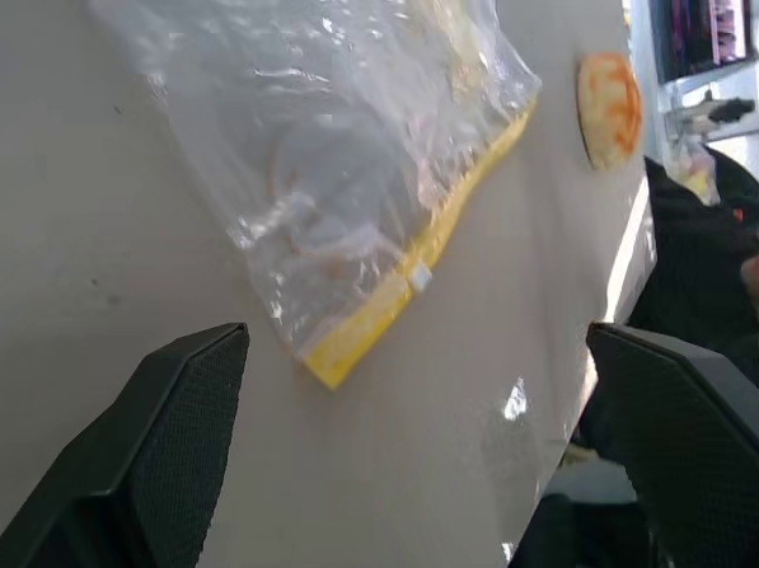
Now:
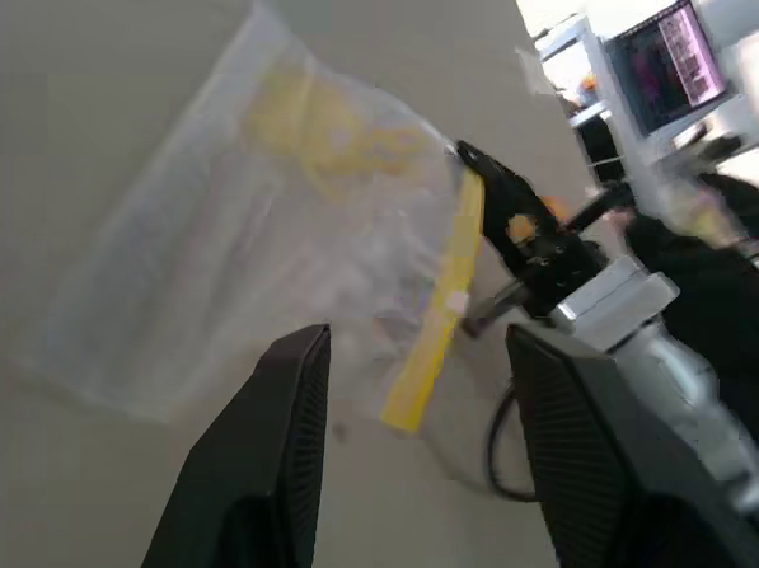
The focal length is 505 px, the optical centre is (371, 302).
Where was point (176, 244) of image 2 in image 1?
out of view
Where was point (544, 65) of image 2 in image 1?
out of view
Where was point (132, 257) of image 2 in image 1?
out of view
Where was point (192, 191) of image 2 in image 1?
out of view
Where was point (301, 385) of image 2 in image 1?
on the gripper
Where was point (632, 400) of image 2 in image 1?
on the gripper
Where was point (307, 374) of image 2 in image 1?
on the gripper
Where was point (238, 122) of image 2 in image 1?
out of view
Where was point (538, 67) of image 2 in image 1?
out of view
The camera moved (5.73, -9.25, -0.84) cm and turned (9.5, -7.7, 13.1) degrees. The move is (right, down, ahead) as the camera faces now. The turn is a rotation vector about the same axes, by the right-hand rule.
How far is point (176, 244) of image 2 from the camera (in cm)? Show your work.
In image 1: out of view, so can't triangulate
Estimated depth ~ 18.6 cm
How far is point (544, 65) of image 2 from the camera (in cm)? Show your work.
In image 1: out of view, so can't triangulate
Estimated depth ~ 64.1 cm
